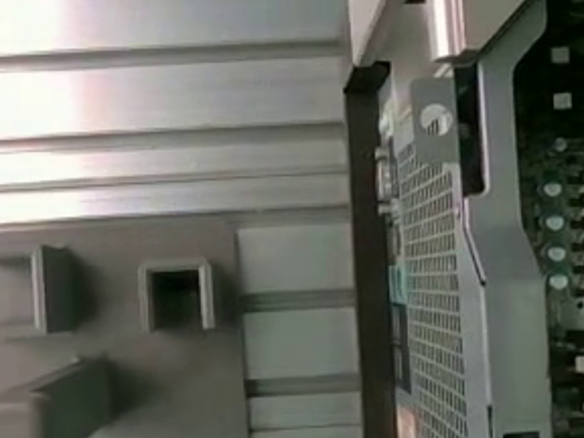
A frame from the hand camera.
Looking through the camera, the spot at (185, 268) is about 0.33 meters away.
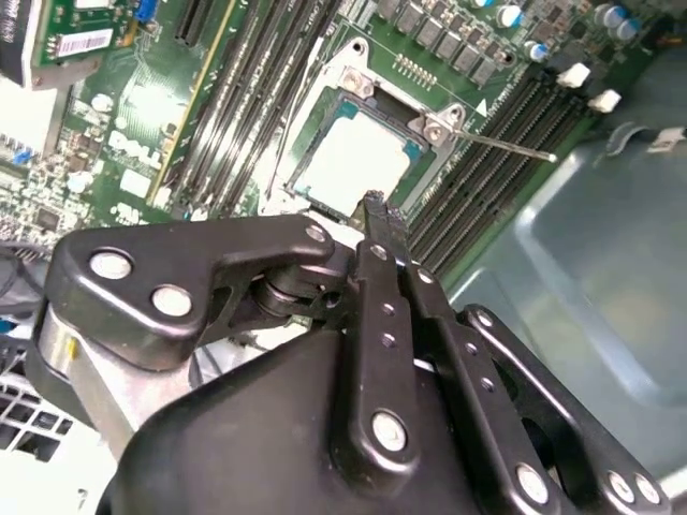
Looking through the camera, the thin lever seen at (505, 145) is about 0.17 meters away.
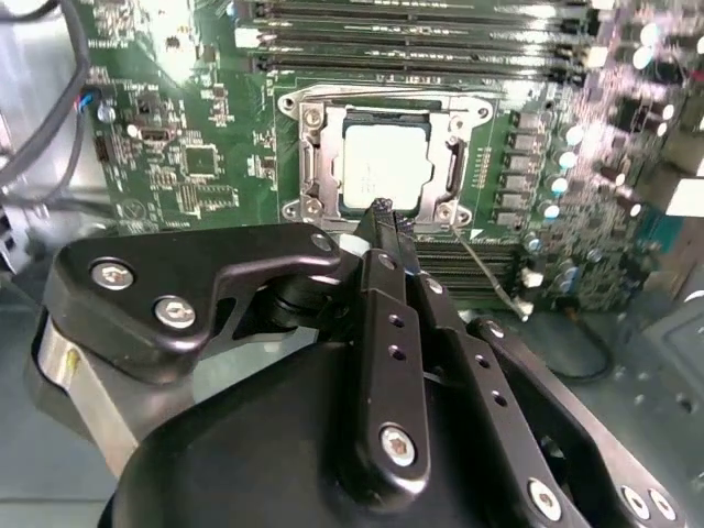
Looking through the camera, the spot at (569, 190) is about 0.23 meters away.
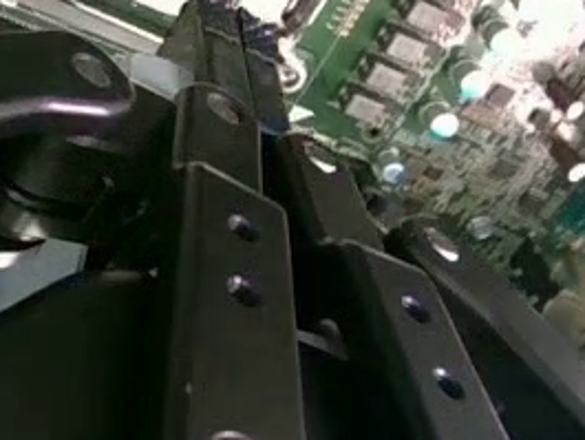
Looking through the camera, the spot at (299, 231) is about 0.11 meters away.
